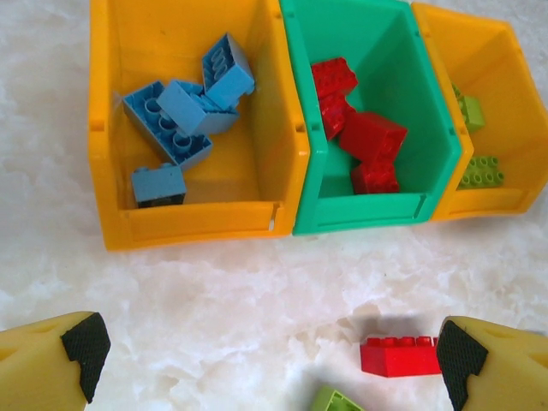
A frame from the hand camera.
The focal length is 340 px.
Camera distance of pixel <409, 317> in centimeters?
28.0 cm
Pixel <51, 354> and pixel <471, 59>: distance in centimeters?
40.9 cm
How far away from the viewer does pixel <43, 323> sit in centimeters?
8.3 cm
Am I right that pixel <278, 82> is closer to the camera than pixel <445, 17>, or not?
Yep
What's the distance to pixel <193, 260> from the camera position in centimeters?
24.1 cm
